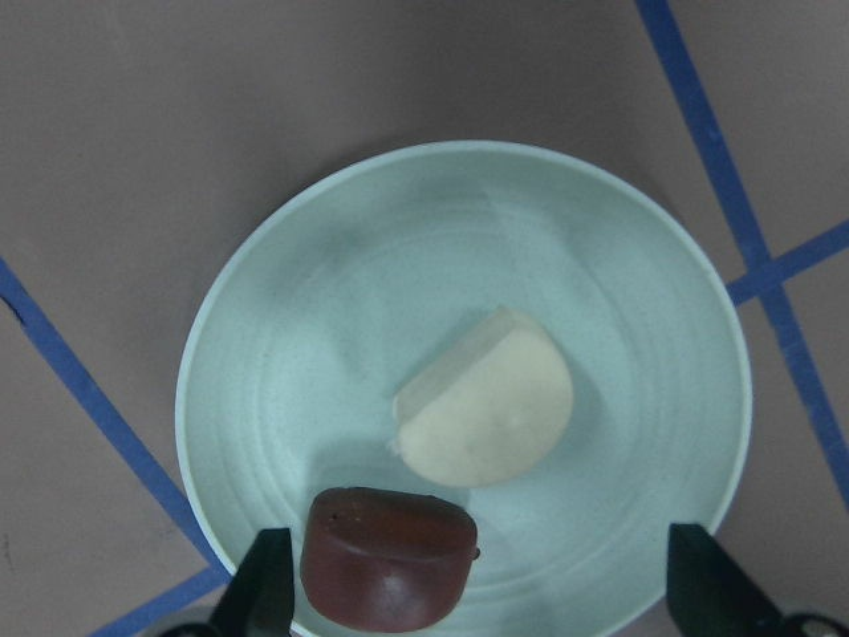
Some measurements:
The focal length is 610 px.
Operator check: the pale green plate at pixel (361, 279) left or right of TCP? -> left
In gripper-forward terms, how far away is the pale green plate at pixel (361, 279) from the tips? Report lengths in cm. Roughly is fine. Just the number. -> 6
